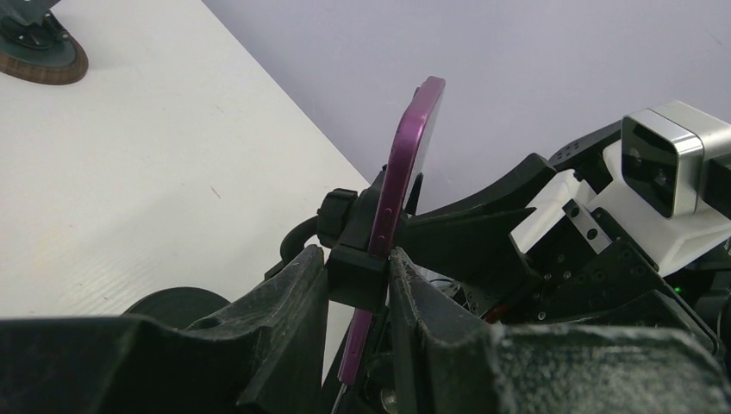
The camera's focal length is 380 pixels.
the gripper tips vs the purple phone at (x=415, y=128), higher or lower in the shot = lower
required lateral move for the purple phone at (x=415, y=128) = right
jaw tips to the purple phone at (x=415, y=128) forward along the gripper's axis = 1.1 cm
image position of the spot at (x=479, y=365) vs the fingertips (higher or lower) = lower
